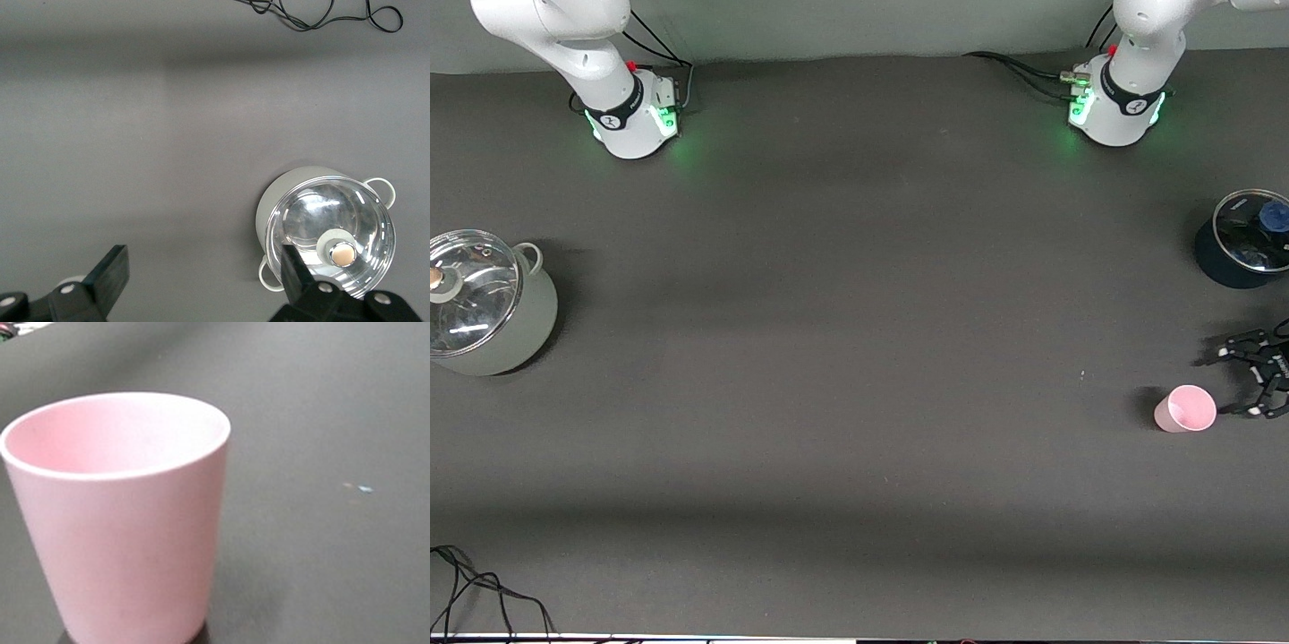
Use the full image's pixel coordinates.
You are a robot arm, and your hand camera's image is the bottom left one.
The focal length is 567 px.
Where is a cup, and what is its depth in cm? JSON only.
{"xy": [119, 523], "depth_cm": 16.7}
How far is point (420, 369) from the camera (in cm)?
54.0
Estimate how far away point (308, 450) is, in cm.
37.7
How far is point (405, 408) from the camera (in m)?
0.45
